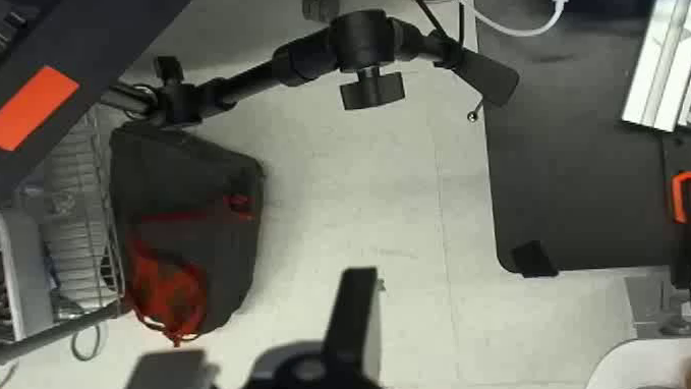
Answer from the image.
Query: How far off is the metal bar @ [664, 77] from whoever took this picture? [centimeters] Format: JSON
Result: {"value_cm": 54}
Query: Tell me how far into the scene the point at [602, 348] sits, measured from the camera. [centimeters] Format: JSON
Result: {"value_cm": 133}
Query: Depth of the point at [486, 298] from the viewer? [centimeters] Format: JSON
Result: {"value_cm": 140}
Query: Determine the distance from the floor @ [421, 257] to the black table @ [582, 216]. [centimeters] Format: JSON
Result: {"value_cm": 84}
